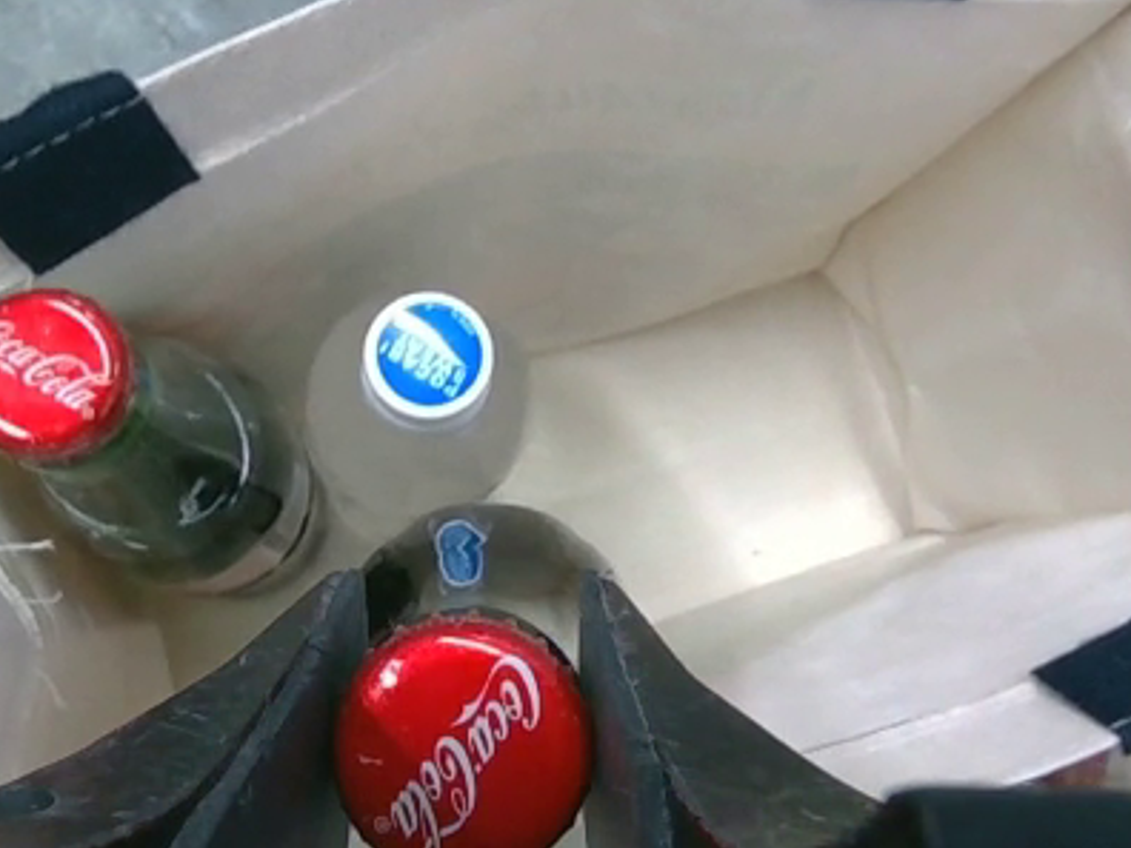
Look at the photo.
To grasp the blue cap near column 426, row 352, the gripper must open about three centimetres.
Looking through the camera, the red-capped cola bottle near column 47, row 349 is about seventeen centimetres away.
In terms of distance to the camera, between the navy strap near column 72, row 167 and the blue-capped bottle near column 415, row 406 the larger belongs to the blue-capped bottle.
